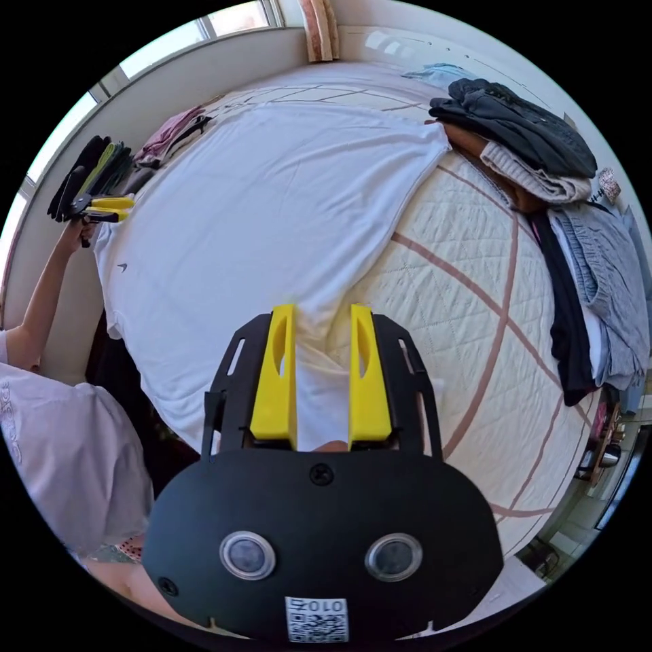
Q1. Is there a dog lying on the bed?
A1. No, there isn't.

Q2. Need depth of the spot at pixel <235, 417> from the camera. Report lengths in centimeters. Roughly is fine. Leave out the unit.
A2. 6

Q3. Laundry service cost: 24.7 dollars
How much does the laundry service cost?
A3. The laundry service costs 24.7 dollars.

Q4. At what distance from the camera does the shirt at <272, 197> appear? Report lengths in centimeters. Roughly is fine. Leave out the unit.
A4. 19

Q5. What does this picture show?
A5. A black gripper with yellow fingers is over a bed where a white garment is spread out, with piles of folded clothes around it and a person at the left holding another yellow-tipped gripper.

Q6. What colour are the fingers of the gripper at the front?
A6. The gripper's fingers are yellow.

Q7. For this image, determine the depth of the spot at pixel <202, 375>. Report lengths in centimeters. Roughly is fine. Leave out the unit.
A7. 17

